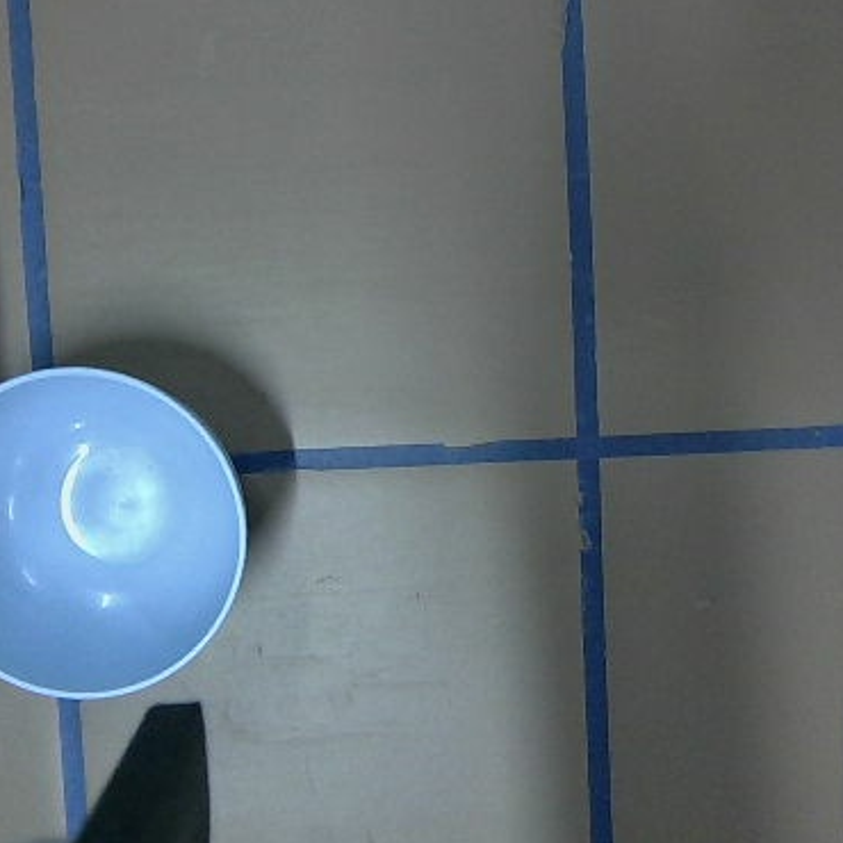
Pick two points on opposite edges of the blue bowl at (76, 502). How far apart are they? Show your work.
True size ≈ 13.5 cm
Opposite edges: (78, 367), (78, 698)
Size in the image = 698 − 367 = 331 px
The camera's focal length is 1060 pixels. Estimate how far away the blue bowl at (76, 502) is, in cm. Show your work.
Depth = focal length × true size ÷ size in the image = 1060 × 13.5 ÷ 331 = 43.2 cm
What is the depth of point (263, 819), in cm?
48.5
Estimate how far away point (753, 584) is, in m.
0.472
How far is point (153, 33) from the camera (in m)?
0.460
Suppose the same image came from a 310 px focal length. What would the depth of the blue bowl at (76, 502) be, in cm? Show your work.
Depth = focal length × true size ÷ size in the image = 310 × 13.5 ÷ 331 = 12.6 cm
